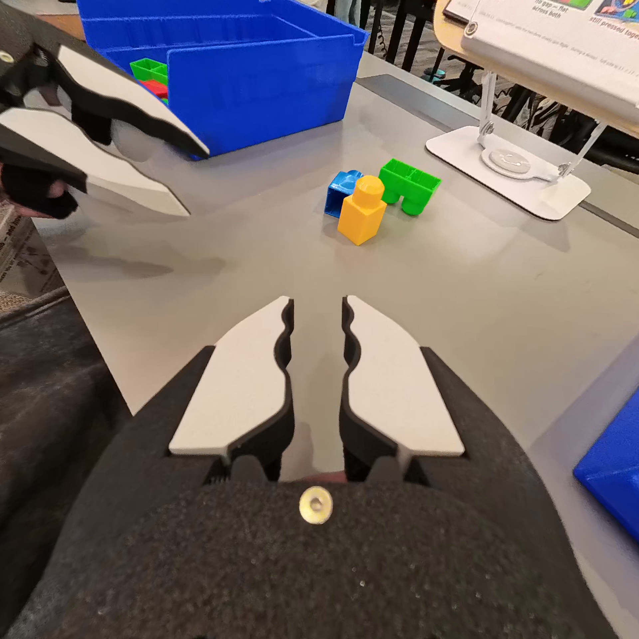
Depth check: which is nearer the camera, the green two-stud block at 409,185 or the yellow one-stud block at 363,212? the yellow one-stud block
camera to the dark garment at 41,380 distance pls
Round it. about 24 cm
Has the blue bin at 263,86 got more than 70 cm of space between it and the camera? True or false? false
